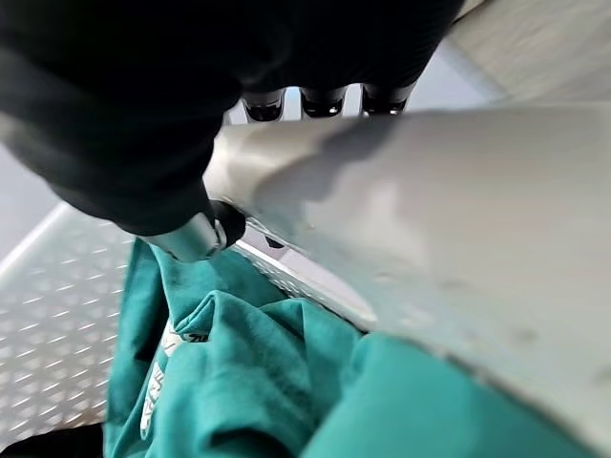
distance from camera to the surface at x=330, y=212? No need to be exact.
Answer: It's about 3 inches away.
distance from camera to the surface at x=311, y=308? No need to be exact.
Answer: It's about 5 inches away.
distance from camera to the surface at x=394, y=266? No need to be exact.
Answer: It's about 3 inches away.
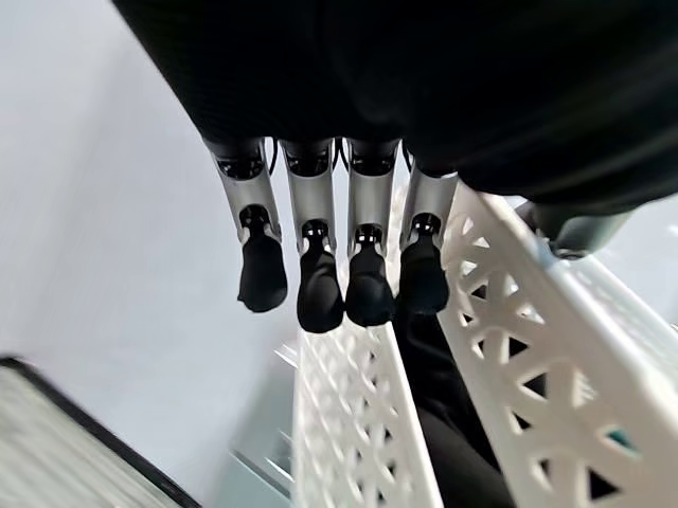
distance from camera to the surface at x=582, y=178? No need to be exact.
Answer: It's about 3 inches away.
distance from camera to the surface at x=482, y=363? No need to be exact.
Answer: It's about 6 inches away.
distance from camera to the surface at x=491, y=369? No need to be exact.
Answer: It's about 6 inches away.
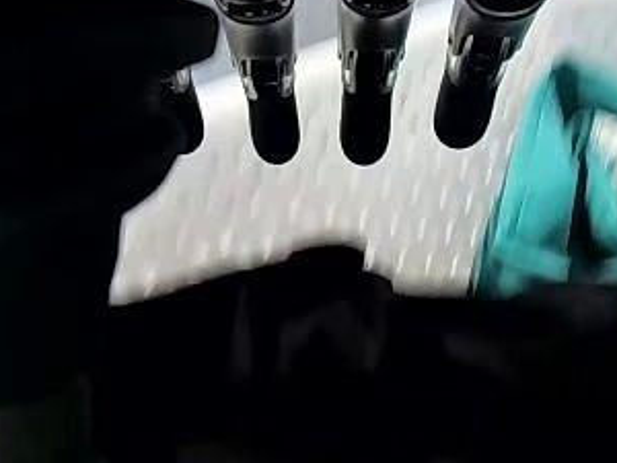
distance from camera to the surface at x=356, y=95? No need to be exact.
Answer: It's about 6 inches away.
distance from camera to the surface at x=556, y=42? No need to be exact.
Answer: It's about 11 inches away.
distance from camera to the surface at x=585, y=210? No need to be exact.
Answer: It's about 10 inches away.
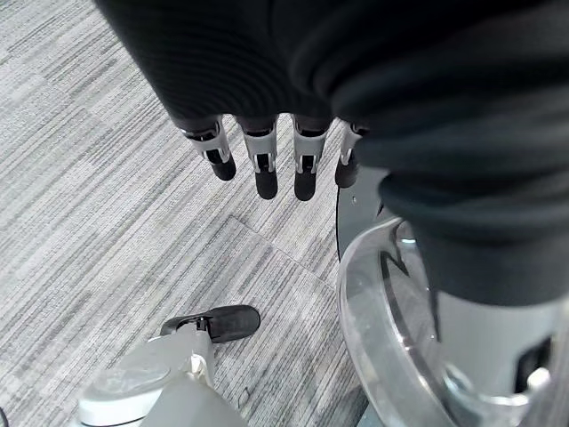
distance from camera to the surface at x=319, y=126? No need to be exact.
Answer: It's about 5 inches away.
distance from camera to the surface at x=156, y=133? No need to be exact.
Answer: It's about 23 inches away.
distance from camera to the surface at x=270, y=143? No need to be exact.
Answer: It's about 6 inches away.
